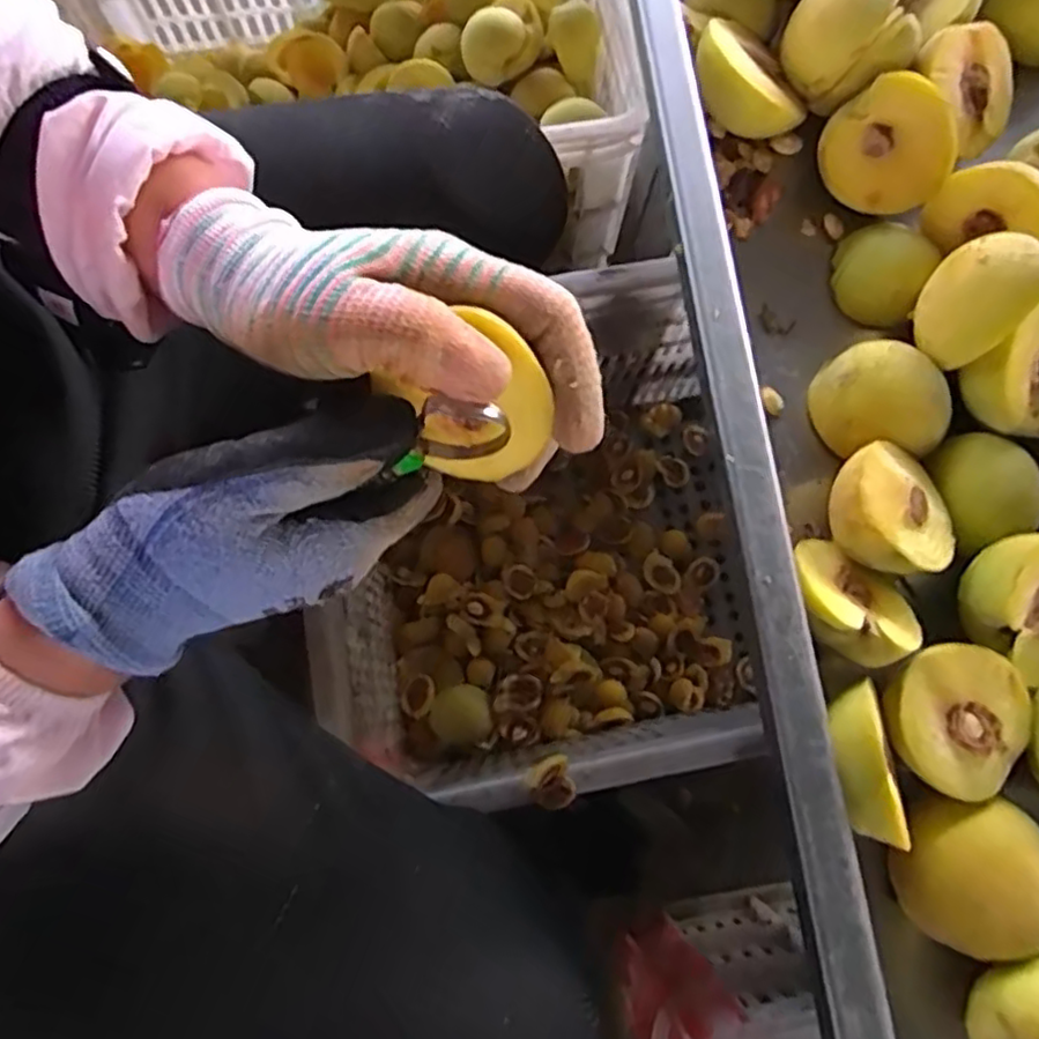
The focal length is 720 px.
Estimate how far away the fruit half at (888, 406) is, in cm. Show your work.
Edge pixels: (806, 399), (952, 400)
Physical span ≈ 7.3 cm
Span in the image = sqrt((952 - 806)^2 + (400 - 399)^2) = 146 px
Distance from the camera = focal length * physical span / span in the image = 720 * 7.3 / 146 = 36.0 cm
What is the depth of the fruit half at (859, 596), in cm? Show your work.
Edge pixels: (794, 558), (923, 641)
Physical span ≈ 6.8 cm
Span in the image = sqrt((923 - 794)^2 + (641 - 558)^2) = 153 px
Distance from the camera = focal length * physical span / span in the image = 720 * 6.8 / 153 = 32.0 cm
